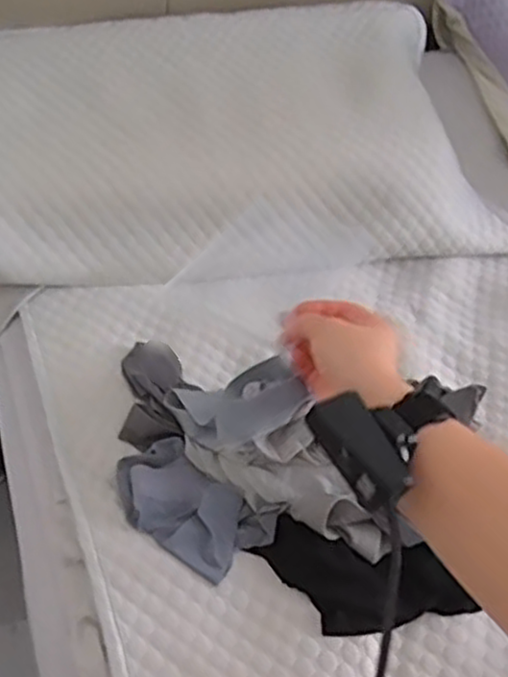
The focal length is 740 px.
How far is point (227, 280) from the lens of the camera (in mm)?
809

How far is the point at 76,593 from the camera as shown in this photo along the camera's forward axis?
54.9 centimetres

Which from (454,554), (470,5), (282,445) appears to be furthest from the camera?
(470,5)

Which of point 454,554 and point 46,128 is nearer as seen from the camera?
point 454,554

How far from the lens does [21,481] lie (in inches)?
25.08

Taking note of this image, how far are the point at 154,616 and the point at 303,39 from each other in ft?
2.38

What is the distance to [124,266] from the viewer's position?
2.569ft

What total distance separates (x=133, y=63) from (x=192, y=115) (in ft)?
0.40

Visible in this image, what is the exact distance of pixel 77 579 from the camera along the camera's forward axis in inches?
21.84

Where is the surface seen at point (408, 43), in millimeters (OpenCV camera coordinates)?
(196, -375, 974)

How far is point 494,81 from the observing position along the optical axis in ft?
3.61

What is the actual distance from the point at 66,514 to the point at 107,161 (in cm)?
37.6

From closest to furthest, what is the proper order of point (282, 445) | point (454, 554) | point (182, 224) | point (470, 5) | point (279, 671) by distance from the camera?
point (454, 554) → point (279, 671) → point (282, 445) → point (182, 224) → point (470, 5)

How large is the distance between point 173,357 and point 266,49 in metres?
0.44

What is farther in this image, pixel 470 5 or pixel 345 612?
pixel 470 5

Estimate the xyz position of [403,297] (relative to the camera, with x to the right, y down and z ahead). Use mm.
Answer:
(161, -44, 806)

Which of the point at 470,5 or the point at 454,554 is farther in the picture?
the point at 470,5

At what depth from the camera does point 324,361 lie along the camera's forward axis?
0.52m

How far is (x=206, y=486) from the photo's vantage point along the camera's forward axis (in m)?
0.59

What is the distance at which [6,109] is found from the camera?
2.653ft

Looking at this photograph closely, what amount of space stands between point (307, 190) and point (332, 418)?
1.420 ft

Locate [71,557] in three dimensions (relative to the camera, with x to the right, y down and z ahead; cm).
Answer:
(-14.4, 17.3, 56.6)

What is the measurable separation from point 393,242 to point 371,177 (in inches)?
2.95
